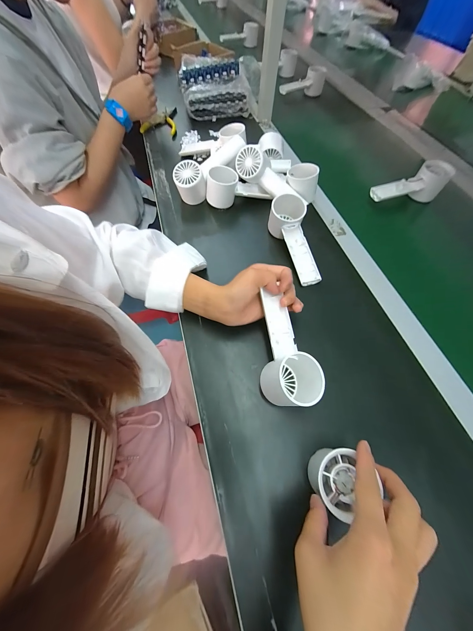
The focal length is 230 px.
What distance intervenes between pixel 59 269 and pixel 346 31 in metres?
1.617

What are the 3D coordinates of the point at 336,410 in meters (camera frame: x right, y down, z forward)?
(0.135, 0.127, 0.311)

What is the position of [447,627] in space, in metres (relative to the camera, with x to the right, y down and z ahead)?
(0.196, 0.289, 0.214)

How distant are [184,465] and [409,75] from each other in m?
1.266

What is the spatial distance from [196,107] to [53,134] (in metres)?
0.369

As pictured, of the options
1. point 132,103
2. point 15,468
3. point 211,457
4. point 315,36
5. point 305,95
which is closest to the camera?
point 15,468

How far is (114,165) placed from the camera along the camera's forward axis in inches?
24.08

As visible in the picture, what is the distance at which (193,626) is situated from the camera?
43.9 cm

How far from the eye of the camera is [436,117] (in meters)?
0.819

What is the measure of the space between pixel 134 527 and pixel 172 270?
1.108ft

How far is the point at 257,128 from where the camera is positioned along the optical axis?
656mm

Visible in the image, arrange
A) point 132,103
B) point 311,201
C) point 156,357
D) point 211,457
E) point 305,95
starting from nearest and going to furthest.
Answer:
point 211,457
point 156,357
point 311,201
point 132,103
point 305,95

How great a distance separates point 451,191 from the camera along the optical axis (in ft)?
1.584

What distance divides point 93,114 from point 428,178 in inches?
28.91

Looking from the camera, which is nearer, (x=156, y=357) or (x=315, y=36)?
(x=156, y=357)

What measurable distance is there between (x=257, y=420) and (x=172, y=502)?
0.750 feet

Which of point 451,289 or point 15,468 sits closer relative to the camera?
point 15,468

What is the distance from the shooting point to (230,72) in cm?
61.9

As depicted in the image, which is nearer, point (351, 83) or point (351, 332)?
point (351, 332)

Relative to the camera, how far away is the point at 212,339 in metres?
0.343

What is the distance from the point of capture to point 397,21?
45.14 inches

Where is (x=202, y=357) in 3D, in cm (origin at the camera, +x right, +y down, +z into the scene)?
(-4.8, 5.8, 32.4)

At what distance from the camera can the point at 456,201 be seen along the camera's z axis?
476 mm
